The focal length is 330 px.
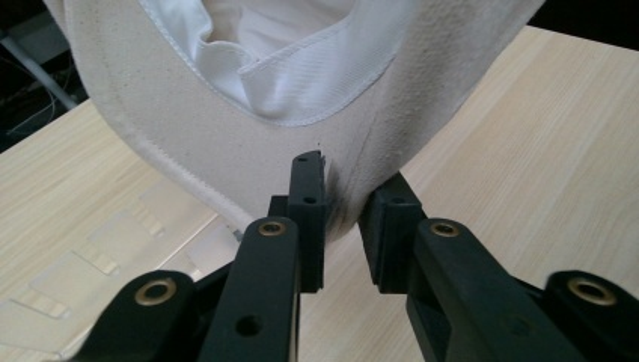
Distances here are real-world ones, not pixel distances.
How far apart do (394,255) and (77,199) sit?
13.55 inches

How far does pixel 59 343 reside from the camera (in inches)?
9.04

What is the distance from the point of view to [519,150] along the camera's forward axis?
0.272m

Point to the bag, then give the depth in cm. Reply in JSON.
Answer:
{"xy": [226, 136], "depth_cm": 16.3}

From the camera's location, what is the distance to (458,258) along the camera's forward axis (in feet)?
0.213

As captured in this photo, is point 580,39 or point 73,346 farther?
point 580,39

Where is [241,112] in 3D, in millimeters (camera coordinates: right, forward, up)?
(-38, 159, 34)

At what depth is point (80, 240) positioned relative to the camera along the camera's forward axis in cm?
28.7

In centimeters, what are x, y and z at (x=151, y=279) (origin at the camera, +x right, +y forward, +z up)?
(-3.2, 6.1, -1.9)

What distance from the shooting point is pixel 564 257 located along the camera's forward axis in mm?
217

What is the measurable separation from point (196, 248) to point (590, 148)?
0.327 meters

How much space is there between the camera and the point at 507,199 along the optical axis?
248 mm

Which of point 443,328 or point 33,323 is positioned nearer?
point 443,328

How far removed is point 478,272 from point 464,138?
254 mm

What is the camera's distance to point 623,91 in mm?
290

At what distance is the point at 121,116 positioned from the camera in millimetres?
161

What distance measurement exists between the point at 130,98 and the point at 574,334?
0.183 meters
